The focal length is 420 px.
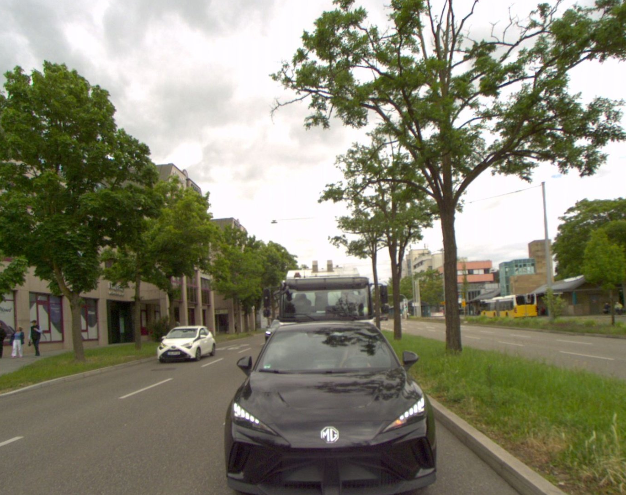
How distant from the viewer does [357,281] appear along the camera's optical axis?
1132 cm

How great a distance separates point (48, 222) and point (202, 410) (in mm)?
12353

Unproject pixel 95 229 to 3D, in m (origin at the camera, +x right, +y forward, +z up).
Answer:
(-8.77, 17.24, 0.61)

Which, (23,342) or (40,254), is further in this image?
(23,342)

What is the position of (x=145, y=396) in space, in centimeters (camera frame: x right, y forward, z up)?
(-395, 935, -350)

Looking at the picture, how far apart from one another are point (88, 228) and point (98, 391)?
10478 mm

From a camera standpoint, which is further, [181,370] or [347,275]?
[181,370]

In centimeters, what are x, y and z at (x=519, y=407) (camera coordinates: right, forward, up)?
(282, 536, -217)

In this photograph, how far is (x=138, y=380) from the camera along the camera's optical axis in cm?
1223

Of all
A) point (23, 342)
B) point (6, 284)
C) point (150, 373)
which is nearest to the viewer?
point (6, 284)

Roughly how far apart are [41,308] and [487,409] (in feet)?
88.0

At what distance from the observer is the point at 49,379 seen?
39.0 ft

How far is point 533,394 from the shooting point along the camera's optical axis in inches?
254

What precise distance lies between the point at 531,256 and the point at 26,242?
229 ft

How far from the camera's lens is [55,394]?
10.2m

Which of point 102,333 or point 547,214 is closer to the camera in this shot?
point 102,333

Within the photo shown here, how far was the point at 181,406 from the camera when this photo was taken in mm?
8093

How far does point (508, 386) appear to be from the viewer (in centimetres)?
659

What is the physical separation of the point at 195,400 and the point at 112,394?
2.80 m

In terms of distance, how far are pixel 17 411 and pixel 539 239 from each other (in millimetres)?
71434

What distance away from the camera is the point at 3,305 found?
11821mm

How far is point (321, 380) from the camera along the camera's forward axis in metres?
4.33

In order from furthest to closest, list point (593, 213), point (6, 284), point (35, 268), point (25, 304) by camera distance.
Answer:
point (593, 213) > point (25, 304) > point (35, 268) > point (6, 284)
